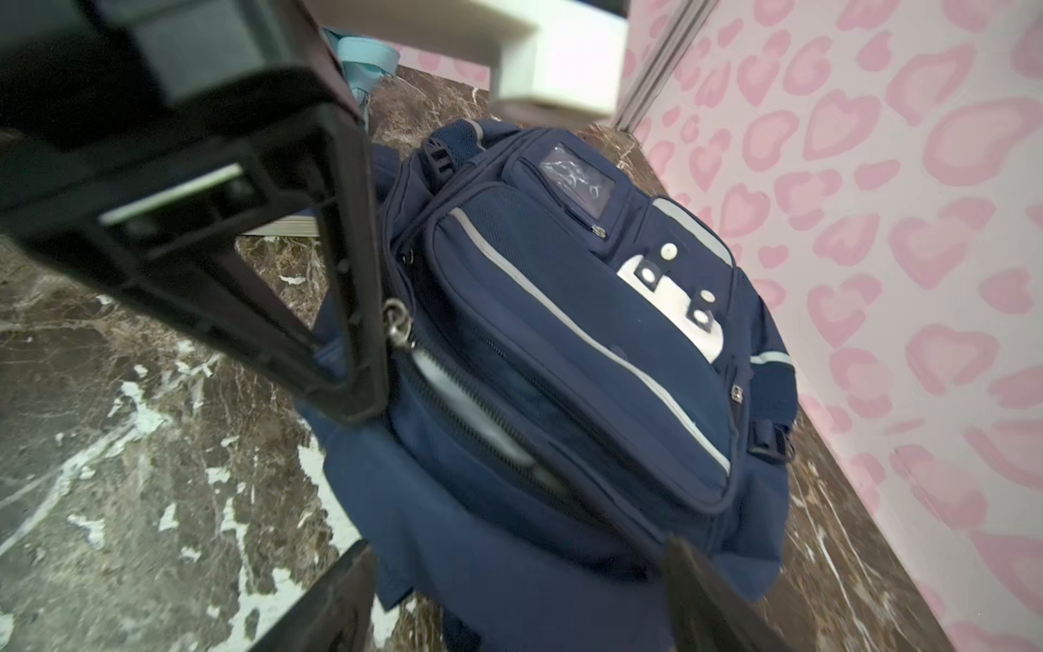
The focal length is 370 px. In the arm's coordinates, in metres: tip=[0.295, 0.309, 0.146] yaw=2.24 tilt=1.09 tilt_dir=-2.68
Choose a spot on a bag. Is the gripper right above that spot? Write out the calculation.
Bag: pixel (649, 358)
Going straight down, the gripper lands at: (417, 561)
Gap right in the picture ≈ 0.122 m
Gap up in the picture ≈ 0.104 m
Picture right, in the arm's axes = (cos(yaw), sin(yaw)) = (cos(2.24), sin(2.24)) = (-0.620, 0.784)
Picture up, in the arm's axes = (-sin(yaw), cos(yaw)) = (-0.784, -0.620)
Move = gap right × picture right + gap up × picture up = 0.122 × (-0.620, 0.784) + 0.104 × (-0.784, -0.620) = (-0.157, 0.031) m
Goal = tip + move = (0.295, 0.309) + (-0.157, 0.031) = (0.138, 0.340) m
Length of the move = √((-0.157)² + 0.031²) = 0.160 m
Lined up (within 0.02 m)? 0.160 ≥ 0.02, so no
